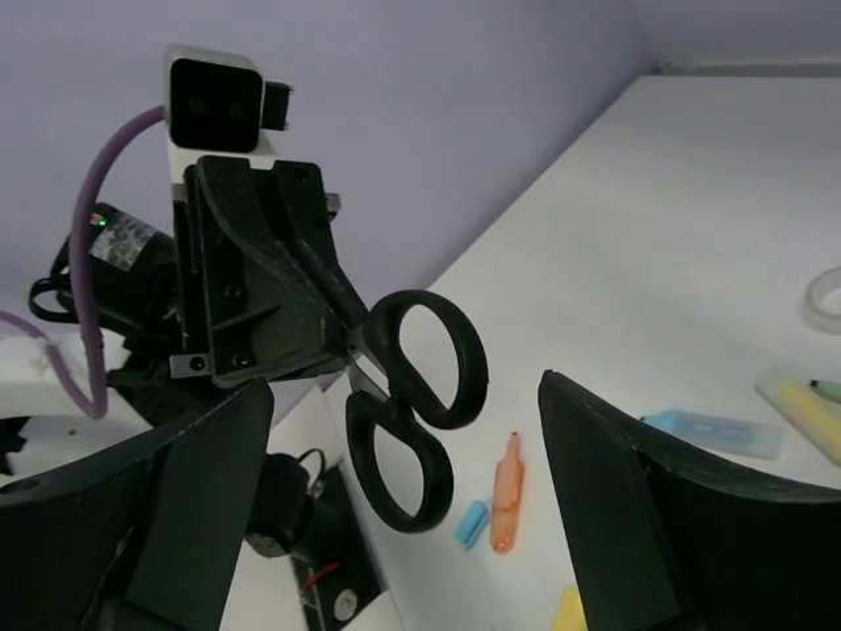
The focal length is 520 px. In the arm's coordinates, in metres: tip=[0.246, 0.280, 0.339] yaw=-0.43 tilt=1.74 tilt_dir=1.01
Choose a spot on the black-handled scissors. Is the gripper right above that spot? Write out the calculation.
Black-handled scissors: at (418, 400)
Where the gripper would land: (404, 386)
Offset right in the picture ≈ 0.002 m
Offset up in the picture ≈ -0.005 m
Picture right, in the arm's axes = (cos(yaw), sin(yaw)) = (cos(-0.43), sin(-0.43)) = (0.909, -0.417)
Picture up, in the arm's axes = (-sin(yaw), cos(yaw)) = (0.417, 0.909)
Move = offset right * picture right + offset up * picture up = 0.002 * (0.909, -0.417) + (-0.005) * (0.417, 0.909) = (0.000, -0.005) m
New position = tip + move = (0.246, 0.280) + (0.000, -0.005) = (0.246, 0.275) m
Distance to move = sqrt(0.000^2 + (-0.005)^2) = 0.005 m
Lined up (within 0.02 m)? 0.005 < 0.02, so yes
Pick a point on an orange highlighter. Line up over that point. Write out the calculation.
Orange highlighter: at (509, 469)
Where the gripper would land: (404, 386)
Offset right in the picture ≈ -0.111 m (measured parallel to the ground, though from here the point appears right of the landing spot)
Offset up in the picture ≈ 0.189 m (measured parallel to the ground, though from here the point appears below the landing spot)
Picture right, in the arm's axes = (cos(yaw), sin(yaw)) = (cos(-0.43), sin(-0.43)) = (0.909, -0.417)
Picture up, in the arm's axes = (-sin(yaw), cos(yaw)) = (0.417, 0.909)
Move = offset right * picture right + offset up * picture up = -0.111 * (0.909, -0.417) + 0.189 * (0.417, 0.909) = (-0.022, 0.218) m
New position = tip + move = (0.246, 0.280) + (-0.022, 0.218) = (0.224, 0.498) m
Distance to move = sqrt((-0.022)^2 + 0.218^2) = 0.219 m
Lined up before moving (within 0.02 m)? 0.219 >= 0.02, so no
